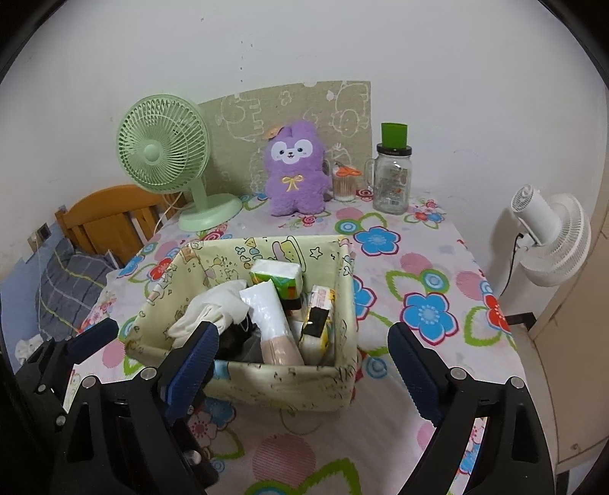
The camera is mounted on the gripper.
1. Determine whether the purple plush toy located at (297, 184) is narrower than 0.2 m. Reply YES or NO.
YES
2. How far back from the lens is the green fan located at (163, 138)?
approx. 33.0 cm
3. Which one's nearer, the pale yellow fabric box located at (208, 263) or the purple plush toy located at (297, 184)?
the pale yellow fabric box
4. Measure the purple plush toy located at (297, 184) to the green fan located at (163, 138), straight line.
approx. 28.5 cm
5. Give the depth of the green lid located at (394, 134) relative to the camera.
approx. 37.1 cm
